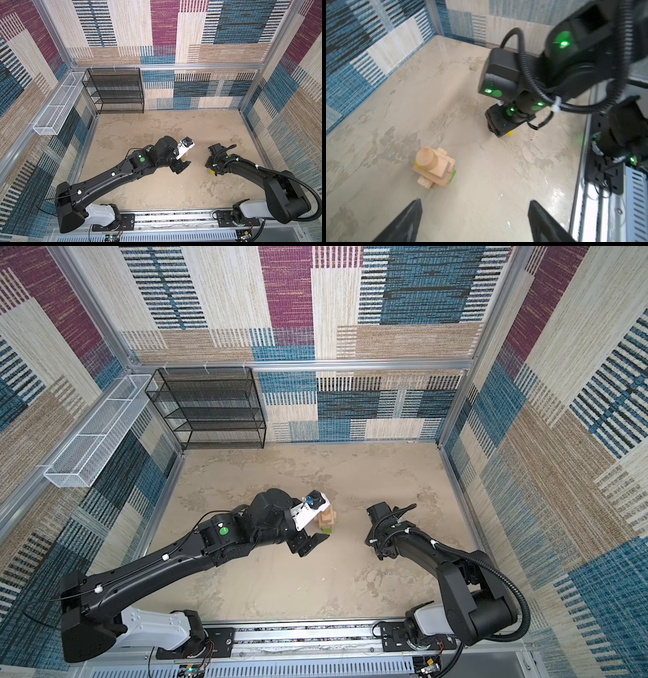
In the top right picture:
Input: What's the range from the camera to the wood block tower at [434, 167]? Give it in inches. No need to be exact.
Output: Approximately 9 inches.
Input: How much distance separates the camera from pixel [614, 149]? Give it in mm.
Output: Approximately 329 millimeters.
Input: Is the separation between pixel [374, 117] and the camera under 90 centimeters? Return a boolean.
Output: True
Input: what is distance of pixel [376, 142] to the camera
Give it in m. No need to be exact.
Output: Approximately 0.39 meters.
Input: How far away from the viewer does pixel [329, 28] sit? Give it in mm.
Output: Approximately 346 millimeters.
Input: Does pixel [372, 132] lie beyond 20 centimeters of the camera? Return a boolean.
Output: True
